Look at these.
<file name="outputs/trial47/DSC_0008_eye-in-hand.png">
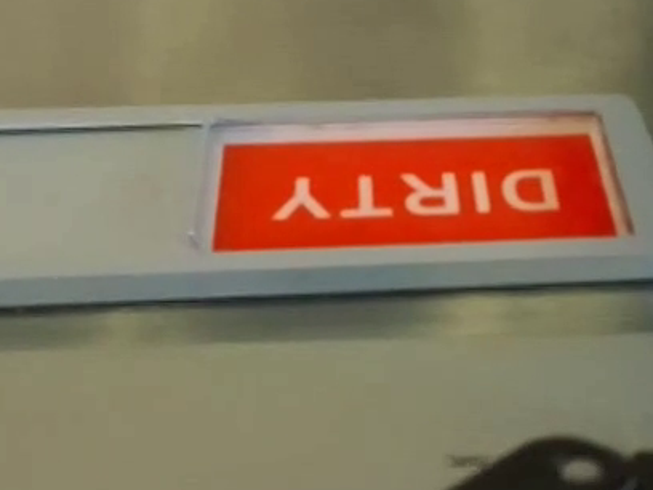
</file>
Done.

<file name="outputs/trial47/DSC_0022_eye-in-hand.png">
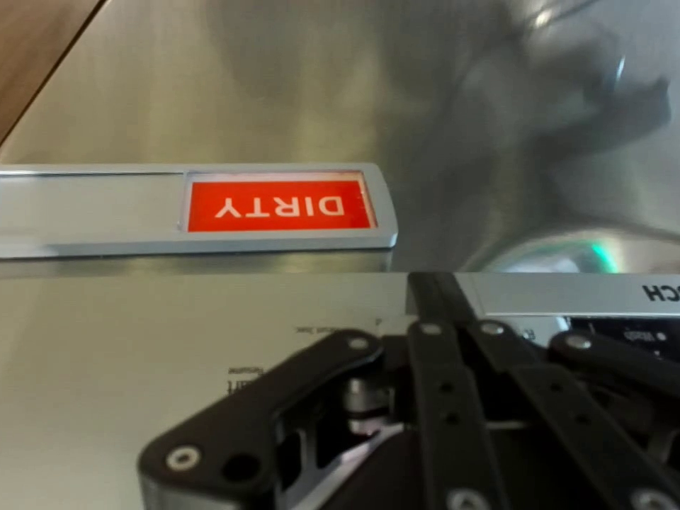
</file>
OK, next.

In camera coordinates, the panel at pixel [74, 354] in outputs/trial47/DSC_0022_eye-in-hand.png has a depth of 16.1 centimeters.
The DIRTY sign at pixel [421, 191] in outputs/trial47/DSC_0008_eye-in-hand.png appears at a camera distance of 22.8 centimeters.
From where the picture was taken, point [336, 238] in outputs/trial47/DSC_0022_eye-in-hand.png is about 20.9 centimeters away.
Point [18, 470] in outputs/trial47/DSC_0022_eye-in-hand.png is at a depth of 13.6 centimeters.
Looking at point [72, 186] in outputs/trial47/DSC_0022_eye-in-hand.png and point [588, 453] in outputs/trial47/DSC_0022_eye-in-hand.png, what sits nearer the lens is point [588, 453] in outputs/trial47/DSC_0022_eye-in-hand.png.
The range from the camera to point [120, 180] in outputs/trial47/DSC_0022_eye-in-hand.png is 22.3 centimeters.
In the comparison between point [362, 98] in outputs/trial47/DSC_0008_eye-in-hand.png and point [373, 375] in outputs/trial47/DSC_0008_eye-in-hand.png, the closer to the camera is point [373, 375] in outputs/trial47/DSC_0008_eye-in-hand.png.
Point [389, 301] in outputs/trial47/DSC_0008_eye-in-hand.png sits 21.3 centimeters from the camera.
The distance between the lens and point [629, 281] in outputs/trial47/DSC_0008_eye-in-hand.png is 21.3 centimeters.
